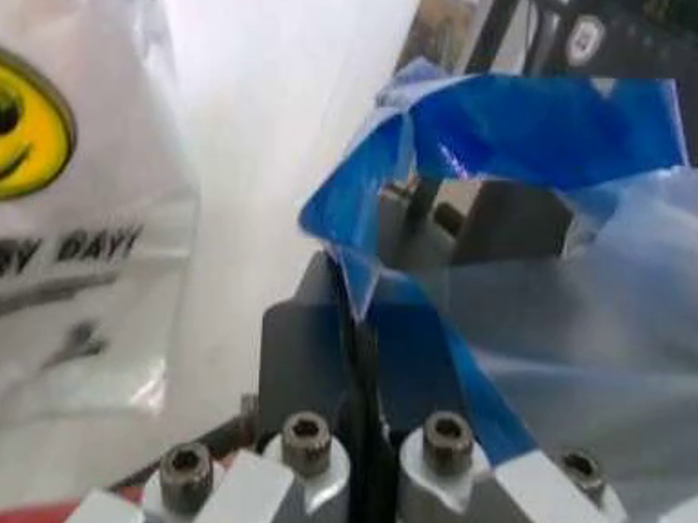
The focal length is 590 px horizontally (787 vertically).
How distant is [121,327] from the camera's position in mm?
413

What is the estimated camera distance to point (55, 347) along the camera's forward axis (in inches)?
14.87

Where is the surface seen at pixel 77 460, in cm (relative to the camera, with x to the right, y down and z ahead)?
(-24.9, 13.7, 51.4)

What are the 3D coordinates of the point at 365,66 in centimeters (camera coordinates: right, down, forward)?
(1.7, -15.8, 65.2)

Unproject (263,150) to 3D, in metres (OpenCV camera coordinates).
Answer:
(-0.082, -0.079, 0.558)

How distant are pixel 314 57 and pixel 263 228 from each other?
14.3 cm

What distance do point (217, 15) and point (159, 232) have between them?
0.133 metres

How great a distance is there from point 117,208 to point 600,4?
1.981ft

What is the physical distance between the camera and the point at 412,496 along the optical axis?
9.0cm

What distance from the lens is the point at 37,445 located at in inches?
18.16

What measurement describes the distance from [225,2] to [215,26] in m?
0.015

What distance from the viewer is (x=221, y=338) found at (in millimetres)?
638

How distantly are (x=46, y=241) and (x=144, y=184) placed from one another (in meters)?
0.066

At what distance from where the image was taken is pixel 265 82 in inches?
20.39

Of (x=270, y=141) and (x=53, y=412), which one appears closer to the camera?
(x=53, y=412)

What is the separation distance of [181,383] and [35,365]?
0.805 feet

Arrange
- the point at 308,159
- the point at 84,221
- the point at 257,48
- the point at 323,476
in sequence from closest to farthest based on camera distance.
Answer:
the point at 323,476, the point at 84,221, the point at 257,48, the point at 308,159

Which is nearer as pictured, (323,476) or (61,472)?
(323,476)

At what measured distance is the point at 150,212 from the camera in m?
0.379

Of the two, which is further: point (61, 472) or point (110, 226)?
point (61, 472)

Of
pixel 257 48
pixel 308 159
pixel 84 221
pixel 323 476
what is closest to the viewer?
pixel 323 476

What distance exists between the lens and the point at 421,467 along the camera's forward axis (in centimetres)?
9.0

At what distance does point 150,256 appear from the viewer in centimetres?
39.8
